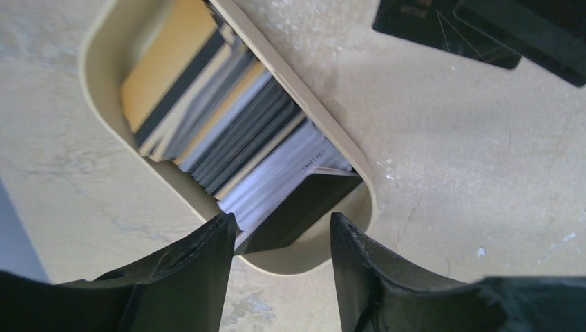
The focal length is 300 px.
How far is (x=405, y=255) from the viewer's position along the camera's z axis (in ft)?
0.744

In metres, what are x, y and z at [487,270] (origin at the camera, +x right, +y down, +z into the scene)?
(0.142, 0.076, 0.220)

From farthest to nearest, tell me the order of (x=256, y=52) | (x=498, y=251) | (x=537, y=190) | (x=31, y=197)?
(x=31, y=197)
(x=498, y=251)
(x=537, y=190)
(x=256, y=52)

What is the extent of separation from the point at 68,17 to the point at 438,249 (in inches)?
12.09

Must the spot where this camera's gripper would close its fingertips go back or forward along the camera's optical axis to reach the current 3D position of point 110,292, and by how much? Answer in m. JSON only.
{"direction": "back", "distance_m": 0.100}

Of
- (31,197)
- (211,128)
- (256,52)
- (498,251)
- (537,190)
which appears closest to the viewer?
(256,52)

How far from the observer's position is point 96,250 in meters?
0.284

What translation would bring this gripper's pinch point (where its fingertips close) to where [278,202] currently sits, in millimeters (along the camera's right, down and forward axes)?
(-4, -4, 35)

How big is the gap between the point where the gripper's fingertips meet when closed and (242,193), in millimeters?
46

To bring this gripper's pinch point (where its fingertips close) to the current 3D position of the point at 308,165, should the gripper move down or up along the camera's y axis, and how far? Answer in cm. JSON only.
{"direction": "up", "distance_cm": 2.7}

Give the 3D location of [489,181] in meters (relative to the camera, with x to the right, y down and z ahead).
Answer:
(0.127, 0.008, 0.194)

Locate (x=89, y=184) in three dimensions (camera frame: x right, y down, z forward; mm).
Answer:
(-179, 13, 253)

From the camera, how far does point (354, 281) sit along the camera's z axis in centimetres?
8.9

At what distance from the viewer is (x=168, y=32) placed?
161 mm

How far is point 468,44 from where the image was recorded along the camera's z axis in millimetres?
166

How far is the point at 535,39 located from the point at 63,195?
1.203 feet

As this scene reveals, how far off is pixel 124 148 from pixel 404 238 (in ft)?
0.744

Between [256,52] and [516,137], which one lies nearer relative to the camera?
[256,52]

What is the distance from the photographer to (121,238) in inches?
10.68

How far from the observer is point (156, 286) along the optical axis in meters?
0.064

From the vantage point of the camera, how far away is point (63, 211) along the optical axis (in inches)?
10.67

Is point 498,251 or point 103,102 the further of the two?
point 498,251

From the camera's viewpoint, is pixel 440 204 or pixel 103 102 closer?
pixel 103 102

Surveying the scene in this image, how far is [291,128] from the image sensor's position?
0.166m

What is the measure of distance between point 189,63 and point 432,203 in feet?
0.582

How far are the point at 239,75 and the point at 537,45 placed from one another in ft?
0.536

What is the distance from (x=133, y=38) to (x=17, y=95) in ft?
0.436
